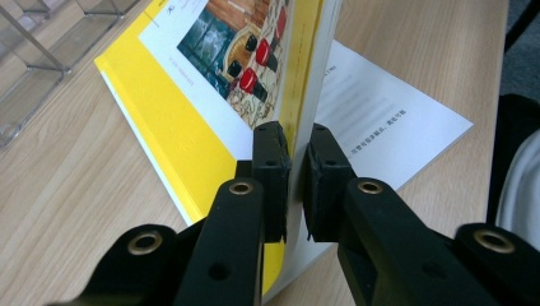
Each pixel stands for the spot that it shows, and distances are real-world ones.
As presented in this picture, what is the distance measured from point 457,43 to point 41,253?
0.286 metres

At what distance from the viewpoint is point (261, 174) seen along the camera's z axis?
0.082 metres

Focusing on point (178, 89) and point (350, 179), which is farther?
point (178, 89)

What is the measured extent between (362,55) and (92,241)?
0.205m

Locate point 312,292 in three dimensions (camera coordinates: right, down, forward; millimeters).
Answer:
(19, 62, 122)

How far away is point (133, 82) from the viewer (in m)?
0.211

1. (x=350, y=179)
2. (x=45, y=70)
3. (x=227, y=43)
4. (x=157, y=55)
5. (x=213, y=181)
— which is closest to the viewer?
(x=350, y=179)

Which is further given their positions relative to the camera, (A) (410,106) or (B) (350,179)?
(A) (410,106)

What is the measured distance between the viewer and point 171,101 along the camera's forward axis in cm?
19.1

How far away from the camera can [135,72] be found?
214 millimetres

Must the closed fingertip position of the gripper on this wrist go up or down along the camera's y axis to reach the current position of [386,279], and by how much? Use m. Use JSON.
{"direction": "down", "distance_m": 0.023}

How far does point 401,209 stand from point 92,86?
0.247 metres

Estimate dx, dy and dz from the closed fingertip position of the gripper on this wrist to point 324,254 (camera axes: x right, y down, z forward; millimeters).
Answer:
(16, 46, 18)

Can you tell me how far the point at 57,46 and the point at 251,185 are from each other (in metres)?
0.293

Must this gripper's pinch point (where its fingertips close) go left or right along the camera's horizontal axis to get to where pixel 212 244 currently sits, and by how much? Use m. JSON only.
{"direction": "left", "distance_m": 0.022}

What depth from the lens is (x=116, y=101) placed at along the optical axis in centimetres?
21.0

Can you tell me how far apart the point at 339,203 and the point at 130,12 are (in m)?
0.299

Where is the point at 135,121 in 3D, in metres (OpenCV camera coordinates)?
(-0.094, -0.022, 0.193)

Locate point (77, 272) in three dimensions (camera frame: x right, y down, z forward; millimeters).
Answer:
(-102, 63, 144)

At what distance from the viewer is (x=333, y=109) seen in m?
0.172

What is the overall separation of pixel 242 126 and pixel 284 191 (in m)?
0.089

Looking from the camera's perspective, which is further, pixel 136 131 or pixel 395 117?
pixel 136 131

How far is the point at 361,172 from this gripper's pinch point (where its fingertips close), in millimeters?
53

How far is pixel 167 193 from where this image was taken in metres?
0.160

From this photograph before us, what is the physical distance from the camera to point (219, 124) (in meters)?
0.172

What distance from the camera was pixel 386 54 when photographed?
189 mm

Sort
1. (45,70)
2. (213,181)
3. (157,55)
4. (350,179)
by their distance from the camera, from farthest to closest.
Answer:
(45,70)
(157,55)
(213,181)
(350,179)
